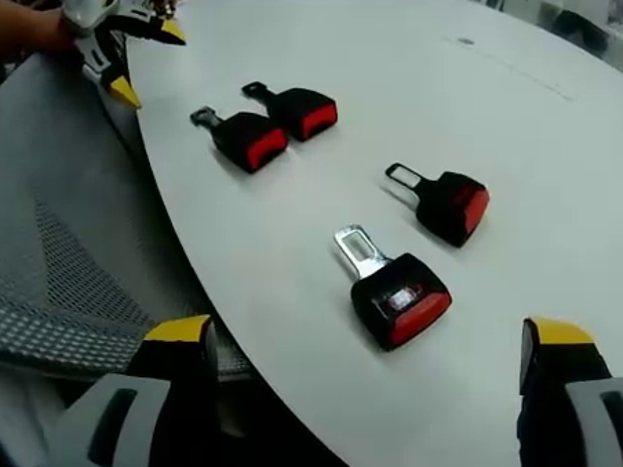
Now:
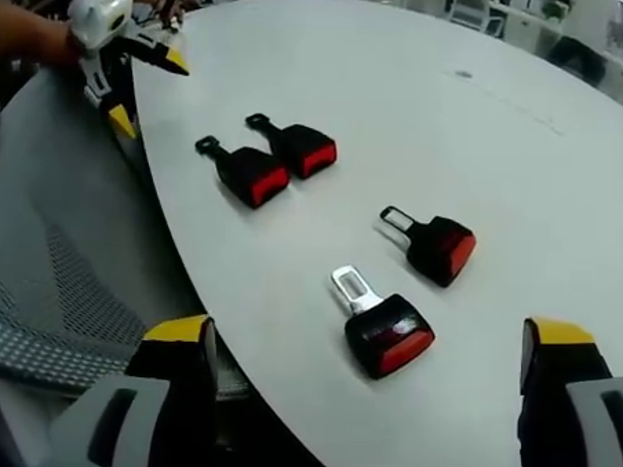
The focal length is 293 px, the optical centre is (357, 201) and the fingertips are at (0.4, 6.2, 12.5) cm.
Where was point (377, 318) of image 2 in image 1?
[386, 281]
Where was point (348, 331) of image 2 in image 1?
[354, 297]
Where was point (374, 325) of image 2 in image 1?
[383, 289]
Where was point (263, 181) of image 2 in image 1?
[260, 144]
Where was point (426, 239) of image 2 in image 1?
[436, 195]
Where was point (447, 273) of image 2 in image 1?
[461, 230]
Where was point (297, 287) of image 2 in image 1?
[297, 252]
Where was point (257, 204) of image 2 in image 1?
[253, 168]
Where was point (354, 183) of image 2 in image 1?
[357, 143]
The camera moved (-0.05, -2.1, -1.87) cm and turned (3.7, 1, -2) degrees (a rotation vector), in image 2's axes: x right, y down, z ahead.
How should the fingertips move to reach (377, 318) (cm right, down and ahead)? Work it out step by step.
Same point in image 1: (386, 281)
Lens distortion: too large to triangulate
Estimated depth ≈ 19.5 cm
Right of the camera ≈ 1.4 cm
Down from the camera ≈ 8.3 cm
From the fingertips = (right, down, depth) - fingertips = (1.4, 8.3, 19.5) - (0.4, 6.2, 12.5) = (1.0, 2.1, 7.0) cm
Between the fingers? no
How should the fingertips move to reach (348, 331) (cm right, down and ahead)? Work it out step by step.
Same point in image 1: (354, 297)
Lens distortion: too large to triangulate
Estimated depth ≈ 19.5 cm
Right of the camera ≈ -0.7 cm
Down from the camera ≈ 9.3 cm
From the fingertips = (right, down, depth) - fingertips = (-0.7, 9.3, 19.5) - (0.4, 6.2, 12.5) = (-1.1, 3.1, 7.0) cm
Between the fingers? no
